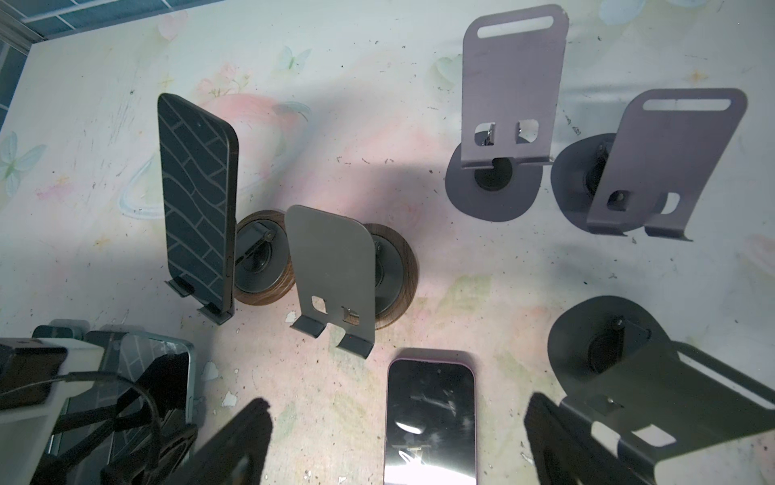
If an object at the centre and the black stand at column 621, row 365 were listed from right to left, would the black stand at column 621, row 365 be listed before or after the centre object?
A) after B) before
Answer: B
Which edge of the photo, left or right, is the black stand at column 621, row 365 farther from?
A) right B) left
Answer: B
